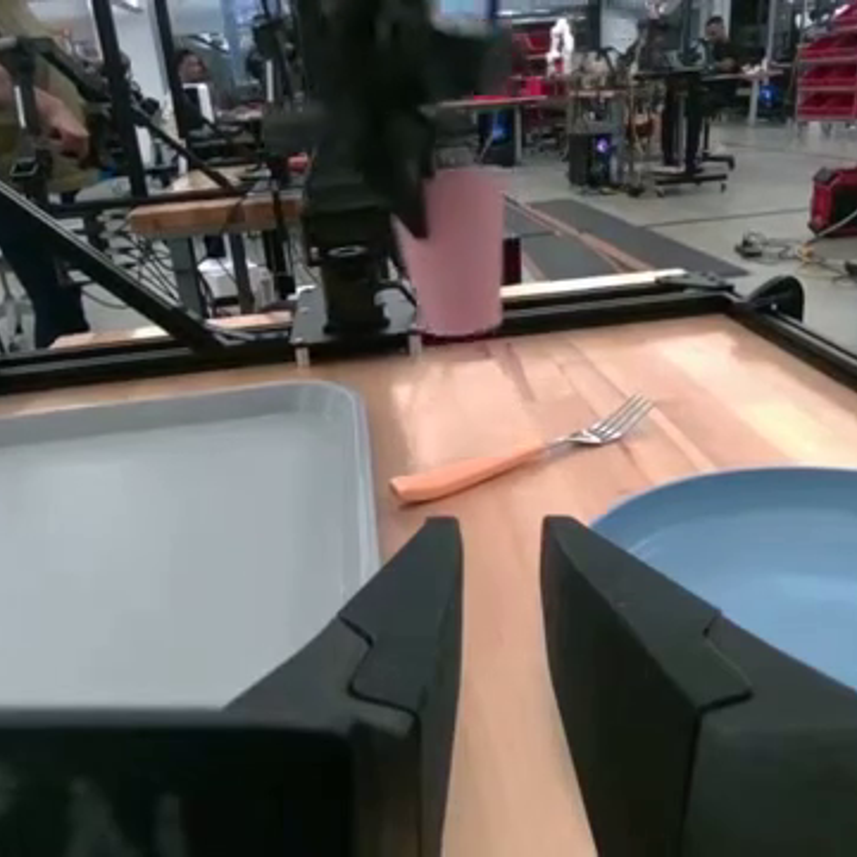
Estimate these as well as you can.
the fork along-axis offset from the gripper tips (inches):
13.2
jaw tip to the tray at (89, 558) distance (inches):
15.4
